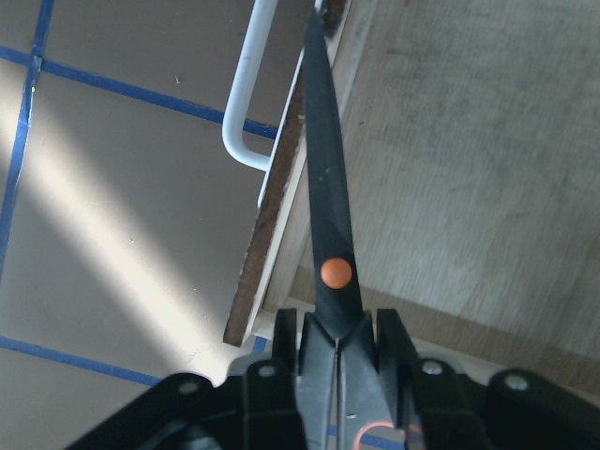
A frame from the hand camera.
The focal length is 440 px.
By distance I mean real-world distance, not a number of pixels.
**Straight-line distance, the spot at pixel <551, 345> to the spot at pixel <439, 103>? No need to be exact. Spell it out.**
fifteen centimetres

**Straight-line distance, the spot at pixel <552, 128> to the spot at pixel <322, 309>? No need to be exact. Spell it out.**
eighteen centimetres

**Straight-line distance, the spot at pixel <232, 225> to the spot at pixel <536, 387>? No need to be exact. Spell it out.**
twenty-nine centimetres

**Say the depth of the spot at pixel <551, 345>. No need to be exact. Spell it out.**
twenty-five centimetres

**What is the distance between the camera and the spot at pixel <552, 128>? No need to be exact. Spell it out.**
twenty-four centimetres

